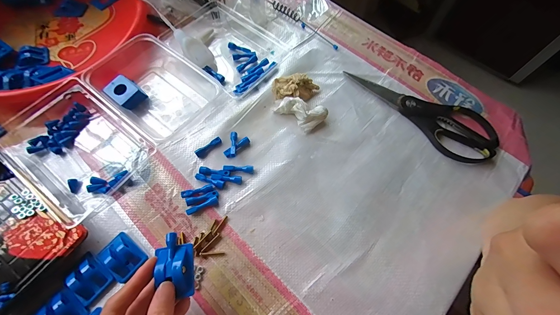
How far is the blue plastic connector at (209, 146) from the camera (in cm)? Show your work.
Opposite edges: (196, 156), (221, 139)
Real span: about 3.9 cm
Apparent span = sqrt((221 - 196)^2 + (156 - 139)^2) = 30 px
Focal length: about 260 px
Distance = focal length * real span / apparent span = 260 * 3.9 / 30 = 33.8 cm
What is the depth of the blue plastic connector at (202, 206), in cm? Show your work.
Opposite edges: (185, 212), (218, 199)
Real span: about 4.1 cm
Apparent span = sqrt((218 - 185)^2 + (212 - 199)^2) = 35 px
Distance = focal length * real span / apparent span = 260 * 4.1 / 35 = 30.5 cm
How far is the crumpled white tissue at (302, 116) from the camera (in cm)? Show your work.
Opposite edges: (277, 100), (316, 126)
Real span: about 6.4 cm
Apparent span = sqrt((316 - 277)^2 + (126 - 100)^2) = 47 px
Distance = focal length * real span / apparent span = 260 * 6.4 / 47 = 35.4 cm
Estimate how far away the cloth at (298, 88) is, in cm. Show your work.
Opposite edges: (271, 87), (319, 87)
Real span: about 6.9 cm
Apparent span = 319 - 271 = 48 px
Distance = focal length * real span / apparent span = 260 * 6.9 / 48 = 37.4 cm
